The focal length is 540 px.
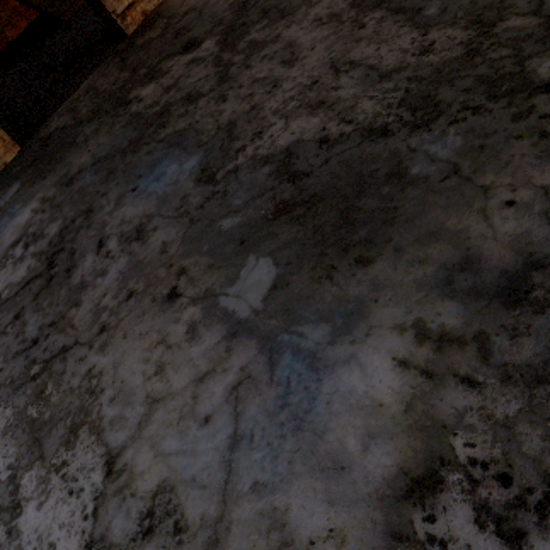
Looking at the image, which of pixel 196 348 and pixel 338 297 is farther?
pixel 196 348

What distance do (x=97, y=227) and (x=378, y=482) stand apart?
3.19 metres

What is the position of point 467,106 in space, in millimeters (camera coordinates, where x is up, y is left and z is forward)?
(942, -1047, 3057)

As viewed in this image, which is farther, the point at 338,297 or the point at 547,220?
the point at 338,297

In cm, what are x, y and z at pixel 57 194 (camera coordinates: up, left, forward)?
(83, 228, 539)

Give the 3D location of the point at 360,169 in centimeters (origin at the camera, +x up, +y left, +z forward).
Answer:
(63, -48, 320)

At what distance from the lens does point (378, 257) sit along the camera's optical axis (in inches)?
108

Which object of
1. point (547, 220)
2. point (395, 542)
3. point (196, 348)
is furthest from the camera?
point (196, 348)

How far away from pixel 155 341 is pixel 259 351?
765 millimetres

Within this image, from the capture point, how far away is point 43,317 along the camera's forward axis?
4049 millimetres

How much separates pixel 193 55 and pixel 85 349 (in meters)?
3.72

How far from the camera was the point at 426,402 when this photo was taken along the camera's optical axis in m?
2.23

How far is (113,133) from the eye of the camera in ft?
18.4

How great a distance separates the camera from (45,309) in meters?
4.11

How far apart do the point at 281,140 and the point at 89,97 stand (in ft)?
13.9

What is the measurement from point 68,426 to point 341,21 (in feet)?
12.1

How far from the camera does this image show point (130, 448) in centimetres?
284

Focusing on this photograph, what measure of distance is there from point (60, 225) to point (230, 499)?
11.1 feet

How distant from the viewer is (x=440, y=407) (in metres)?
2.19

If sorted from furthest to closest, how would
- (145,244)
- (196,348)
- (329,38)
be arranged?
(329,38) → (145,244) → (196,348)

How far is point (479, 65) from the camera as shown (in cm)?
321

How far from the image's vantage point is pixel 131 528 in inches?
101

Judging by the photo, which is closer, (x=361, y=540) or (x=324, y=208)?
(x=361, y=540)
